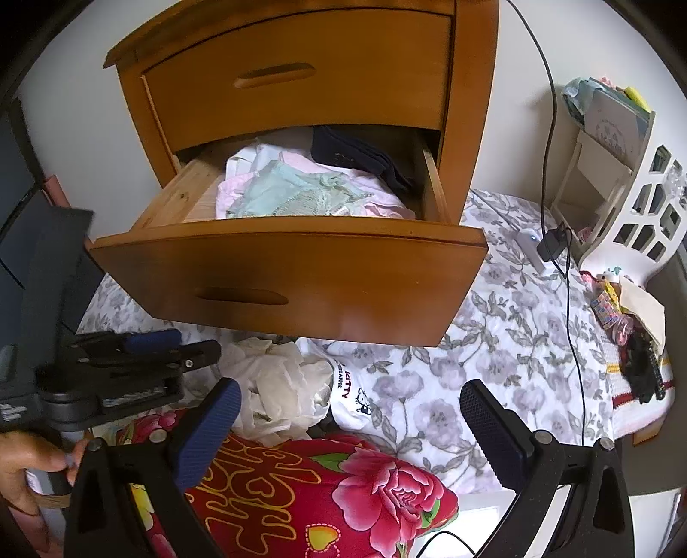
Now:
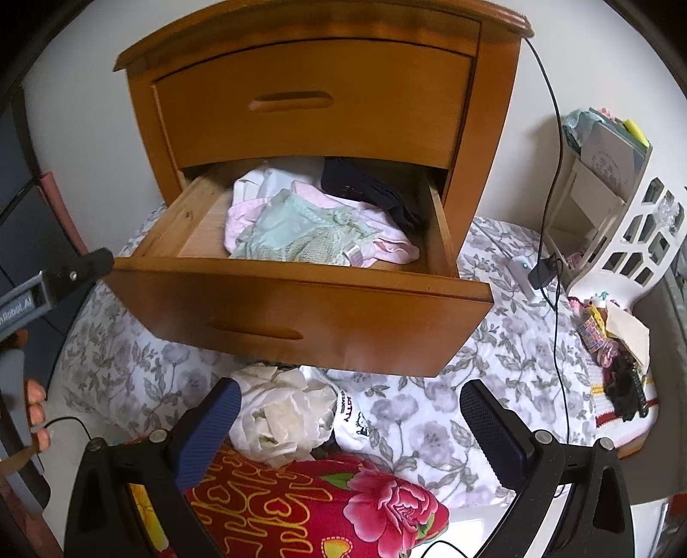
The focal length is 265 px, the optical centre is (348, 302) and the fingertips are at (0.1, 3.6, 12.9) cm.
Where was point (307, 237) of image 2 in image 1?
[292, 201]
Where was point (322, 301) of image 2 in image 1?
[298, 254]
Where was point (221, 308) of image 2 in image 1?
[206, 274]
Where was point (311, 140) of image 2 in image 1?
[297, 110]
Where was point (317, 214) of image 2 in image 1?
[304, 179]
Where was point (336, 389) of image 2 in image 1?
[333, 363]
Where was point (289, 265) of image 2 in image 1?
[265, 220]
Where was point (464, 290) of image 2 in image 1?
[453, 235]
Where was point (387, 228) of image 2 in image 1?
[380, 193]
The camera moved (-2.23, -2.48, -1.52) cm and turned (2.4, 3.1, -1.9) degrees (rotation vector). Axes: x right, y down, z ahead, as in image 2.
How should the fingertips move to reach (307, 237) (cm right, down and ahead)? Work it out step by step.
Same point in image 1: (292, 201)
Lens distortion: too large to triangulate
Depth ~ 24.4 cm
Right of the camera ~ -3.9 cm
Down from the camera ~ -6.1 cm
Offset = (right, down, depth) - fingertips = (-3.9, -6.1, 24.4) - (0.1, 3.6, 12.9) = (-4.0, -9.7, 11.5) cm
Between the fingers? no
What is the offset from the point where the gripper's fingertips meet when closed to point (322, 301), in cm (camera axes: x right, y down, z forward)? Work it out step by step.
Same point in image 1: (298, 254)
Lens distortion: small
Without the rotation = (298, 254) rotated by (-2.4, -3.1, 1.9) degrees = (285, 263)
Disparity in y = 263 - 301 = -38 px
Pixels from centre = 263 - 302 = -39 px
Depth = (focal length * move down - pixels from centre * move ahead) / disparity = (265 * (-2.48) - (-39) * (-1.52)) / (-38) = (-657.2 - 59.28) / (-38) = -716.48 / (-38) = 18.9 cm
Right of the camera = (x - centre x) * depth / focal length = (322 - 348) * 18.9 / 265 = -1.9 cm
Down from the camera = (y - centre y) * depth / focal length = (301 - 302) * 18.9 / 265 = -0.1 cm
Offset = (right, down, depth) - fingertips = (-1.9, -0.1, 18.9) - (0.1, 3.6, 12.9) = (-2.0, -3.7, 6.0) cm
Between the fingers? no
